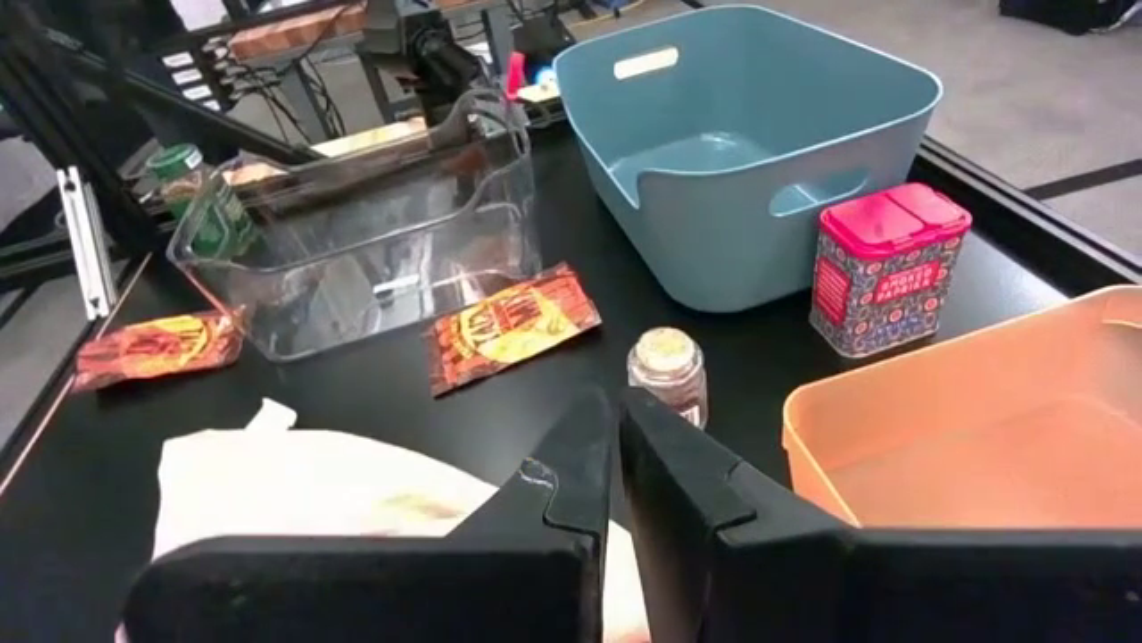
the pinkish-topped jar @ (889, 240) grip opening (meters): 0.07
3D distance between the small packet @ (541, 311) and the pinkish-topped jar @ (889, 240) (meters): 0.22
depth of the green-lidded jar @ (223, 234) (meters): 0.47
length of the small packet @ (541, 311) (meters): 0.12
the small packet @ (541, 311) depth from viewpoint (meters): 0.41
